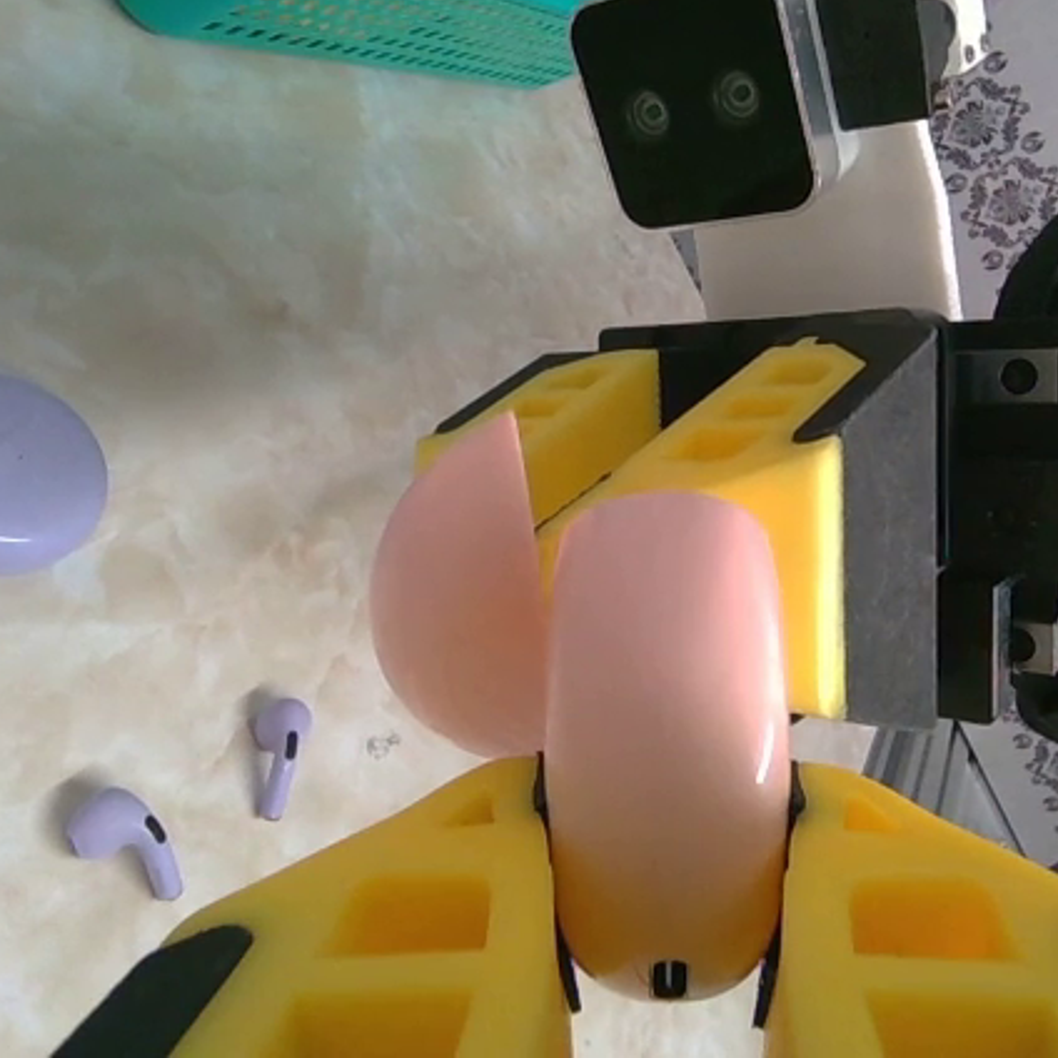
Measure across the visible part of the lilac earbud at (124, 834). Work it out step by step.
Actual span ≈ 2.6 cm
Edge pixels: (77, 810), (176, 862)
Span in pixels = sqrt((176 - 77)^2 + (862 - 810)^2) = 112 px
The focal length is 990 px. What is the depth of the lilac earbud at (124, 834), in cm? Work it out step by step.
Depth = focal length * actual span / span in pixels = 990 * 2.6 / 112 = 23.0 cm
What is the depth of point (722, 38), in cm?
16.0
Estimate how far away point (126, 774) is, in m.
0.24
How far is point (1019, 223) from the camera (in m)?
0.68
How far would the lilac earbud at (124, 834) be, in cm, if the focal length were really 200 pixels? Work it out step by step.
Depth = focal length * actual span / span in pixels = 200 * 2.6 / 112 = 4.6 cm
